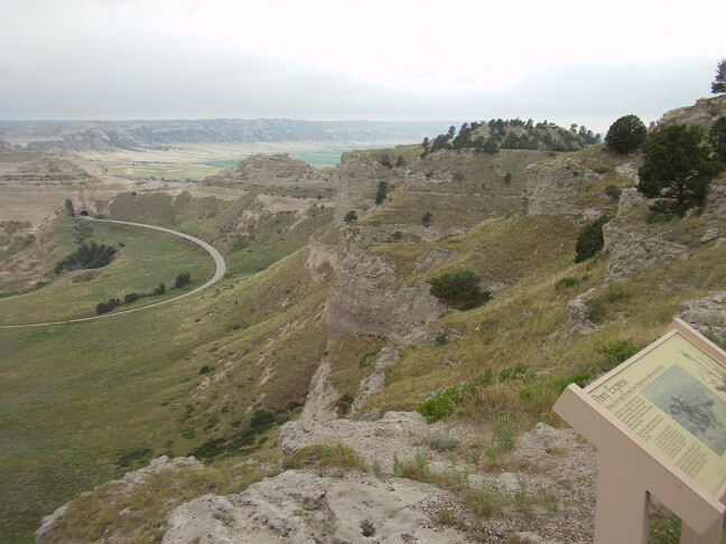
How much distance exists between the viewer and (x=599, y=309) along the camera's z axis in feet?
52.9

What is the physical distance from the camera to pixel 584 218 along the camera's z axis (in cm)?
3306

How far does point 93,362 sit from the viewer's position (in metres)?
61.0

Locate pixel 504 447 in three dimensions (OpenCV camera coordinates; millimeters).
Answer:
(2991, 3700, 9992)

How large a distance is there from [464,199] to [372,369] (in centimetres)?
3975

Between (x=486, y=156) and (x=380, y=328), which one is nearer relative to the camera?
(x=380, y=328)

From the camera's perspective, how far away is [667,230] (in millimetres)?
19250

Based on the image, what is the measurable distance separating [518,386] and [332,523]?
696cm

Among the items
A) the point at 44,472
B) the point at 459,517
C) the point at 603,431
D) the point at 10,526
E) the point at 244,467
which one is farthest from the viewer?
the point at 44,472

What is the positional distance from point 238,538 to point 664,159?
21.7 meters

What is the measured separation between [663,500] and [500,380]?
9907 mm

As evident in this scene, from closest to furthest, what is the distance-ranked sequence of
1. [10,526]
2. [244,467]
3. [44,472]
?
[244,467], [10,526], [44,472]

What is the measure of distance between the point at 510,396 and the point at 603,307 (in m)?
6.11

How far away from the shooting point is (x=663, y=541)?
242 inches

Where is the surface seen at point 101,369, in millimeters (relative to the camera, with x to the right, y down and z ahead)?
(-32163, 12053, 58219)

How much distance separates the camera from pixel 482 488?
8445 millimetres

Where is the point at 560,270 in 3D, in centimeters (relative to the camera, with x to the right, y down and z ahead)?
(1171, -10, 2803)

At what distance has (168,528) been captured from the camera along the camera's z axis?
9094 millimetres

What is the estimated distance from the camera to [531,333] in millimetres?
19828

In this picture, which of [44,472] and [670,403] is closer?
[670,403]

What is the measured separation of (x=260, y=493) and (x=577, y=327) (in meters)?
11.7

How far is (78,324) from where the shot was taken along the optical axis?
7494 cm

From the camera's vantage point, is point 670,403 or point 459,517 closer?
point 670,403
